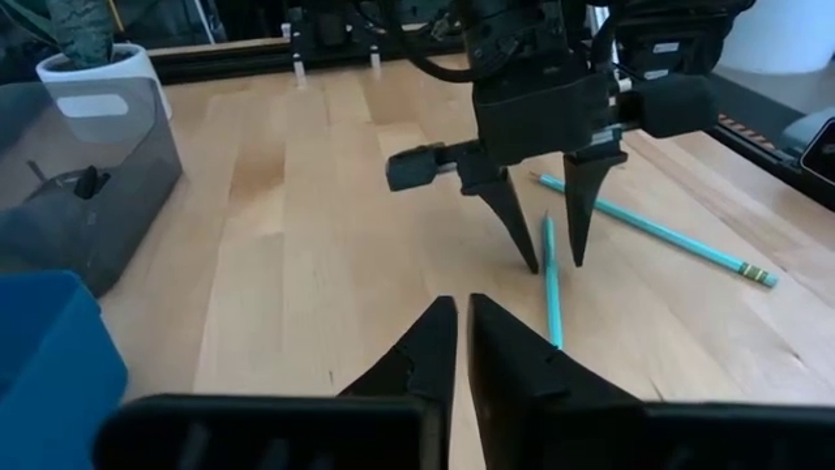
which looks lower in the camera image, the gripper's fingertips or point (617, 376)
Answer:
In the camera image, point (617, 376) appears lower than the gripper's fingertips.
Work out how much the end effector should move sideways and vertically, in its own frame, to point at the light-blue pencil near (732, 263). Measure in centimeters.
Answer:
Move 19.8 cm right and 5.5 cm down.
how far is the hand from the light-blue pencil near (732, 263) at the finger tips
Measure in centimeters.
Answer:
Estimated at 26.2 cm.
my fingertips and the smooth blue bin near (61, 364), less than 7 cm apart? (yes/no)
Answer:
no
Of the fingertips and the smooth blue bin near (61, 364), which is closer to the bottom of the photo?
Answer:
The smooth blue bin near (61, 364) is closer to the bottom edge than the fingertips.
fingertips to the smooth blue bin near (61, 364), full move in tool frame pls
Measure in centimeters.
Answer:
Move the gripper 16.4 cm left, 5.6 cm down and 5.3 cm forward.
